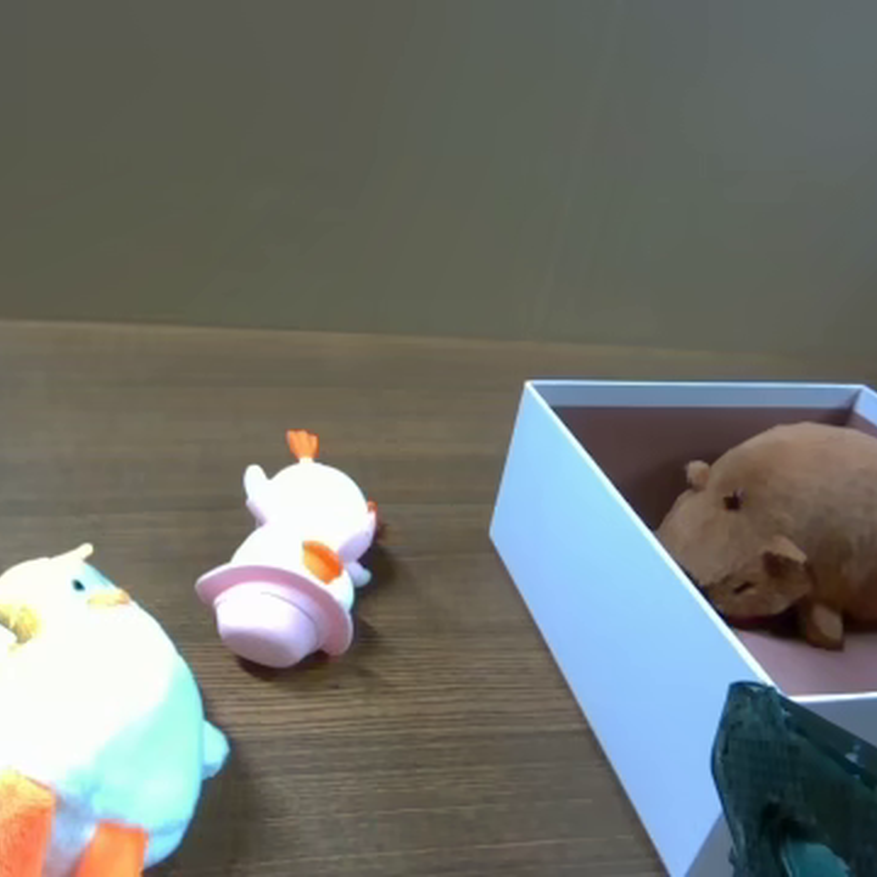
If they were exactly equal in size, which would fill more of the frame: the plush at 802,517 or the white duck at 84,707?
the white duck
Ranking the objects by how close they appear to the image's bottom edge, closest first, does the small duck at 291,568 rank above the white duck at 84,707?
no
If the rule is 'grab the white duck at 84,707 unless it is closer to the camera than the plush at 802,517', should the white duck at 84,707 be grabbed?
no
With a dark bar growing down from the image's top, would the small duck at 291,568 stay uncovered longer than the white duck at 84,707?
no
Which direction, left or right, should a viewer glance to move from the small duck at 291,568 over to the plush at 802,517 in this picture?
right
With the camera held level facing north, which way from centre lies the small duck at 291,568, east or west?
west
